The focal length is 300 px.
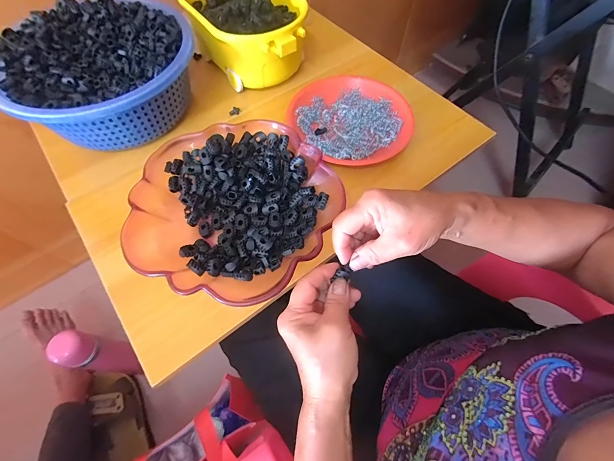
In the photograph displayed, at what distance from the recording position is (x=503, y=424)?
7.97 inches

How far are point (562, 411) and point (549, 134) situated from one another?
4.418ft

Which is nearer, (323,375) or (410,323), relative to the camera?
(323,375)

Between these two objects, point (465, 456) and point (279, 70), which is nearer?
point (465, 456)

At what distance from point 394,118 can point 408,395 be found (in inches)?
15.40

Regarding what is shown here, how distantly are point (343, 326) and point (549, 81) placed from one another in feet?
4.75

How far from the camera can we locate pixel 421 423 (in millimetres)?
294

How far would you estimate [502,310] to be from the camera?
1.409 ft

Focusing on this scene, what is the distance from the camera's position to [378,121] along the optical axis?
0.48m

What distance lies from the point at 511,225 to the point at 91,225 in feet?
1.67

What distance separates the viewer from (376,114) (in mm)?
488

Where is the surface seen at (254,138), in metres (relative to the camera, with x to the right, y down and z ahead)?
(-0.073, -0.129, 0.417)

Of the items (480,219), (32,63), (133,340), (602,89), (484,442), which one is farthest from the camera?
(602,89)

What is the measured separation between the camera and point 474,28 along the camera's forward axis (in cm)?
125.1

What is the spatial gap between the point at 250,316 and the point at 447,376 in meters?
0.23

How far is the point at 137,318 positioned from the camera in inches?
13.65

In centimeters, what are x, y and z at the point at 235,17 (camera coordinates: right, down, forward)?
(-11.6, -34.7, 48.9)

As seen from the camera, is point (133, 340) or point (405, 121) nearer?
point (133, 340)

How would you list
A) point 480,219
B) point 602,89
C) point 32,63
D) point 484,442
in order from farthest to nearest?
point 602,89 > point 32,63 > point 480,219 > point 484,442

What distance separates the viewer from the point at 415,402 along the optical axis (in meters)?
0.31

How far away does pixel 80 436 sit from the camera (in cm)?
60.7

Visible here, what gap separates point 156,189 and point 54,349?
40.0 cm

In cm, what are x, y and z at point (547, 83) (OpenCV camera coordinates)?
(93.9, -56.9, 115.4)
